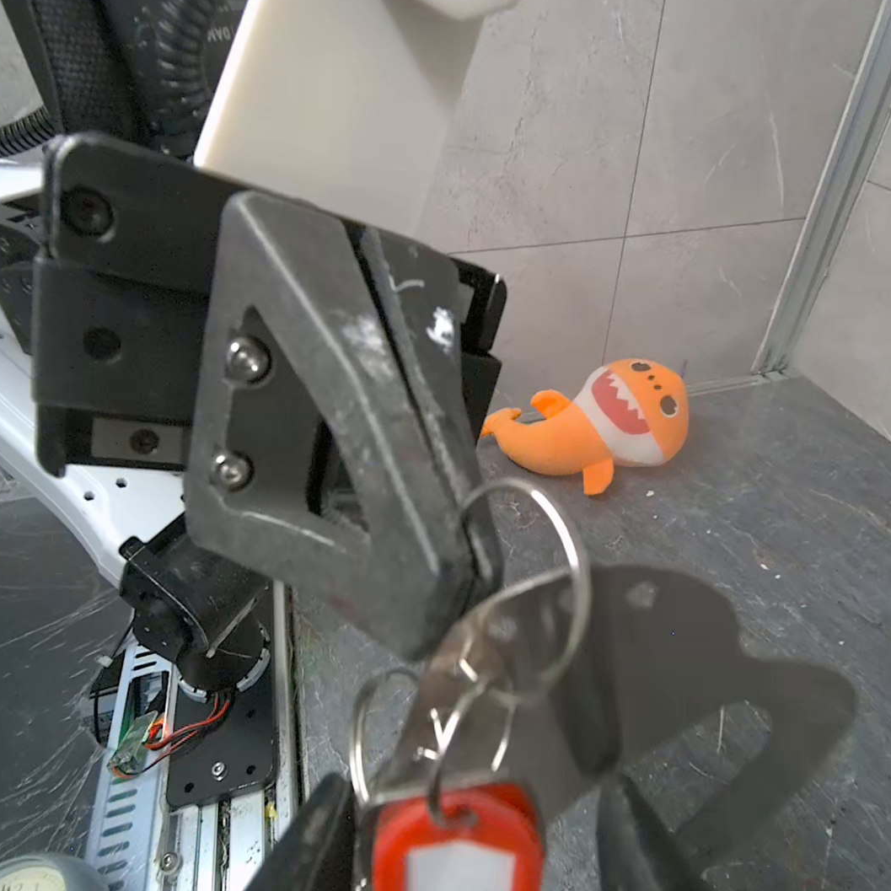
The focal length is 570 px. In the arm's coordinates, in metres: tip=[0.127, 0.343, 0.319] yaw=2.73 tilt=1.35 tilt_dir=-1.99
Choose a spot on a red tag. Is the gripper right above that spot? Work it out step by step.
Red tag: at (460, 876)
Where the gripper would land: (471, 799)
Error right in the image ≈ -0.002 m
Error up in the image ≈ -0.017 m
Image right, in the arm's axes = (cos(yaw), sin(yaw)) = (cos(2.73), sin(2.73)) = (-0.916, 0.400)
Image up, in the arm's axes = (-sin(yaw), cos(yaw)) = (-0.400, -0.916)
Move = error right * image right + error up * image up = -0.002 * (-0.916, 0.400) + (-0.017) * (-0.400, -0.916) = (0.009, 0.015) m
Target = tip + move = (0.127, 0.343) + (0.009, 0.015) = (0.136, 0.358) m
Distance to move = sqrt(0.009^2 + 0.015^2) = 0.017 m
Lined up (within 0.02 m)? 0.017 < 0.02, so yes
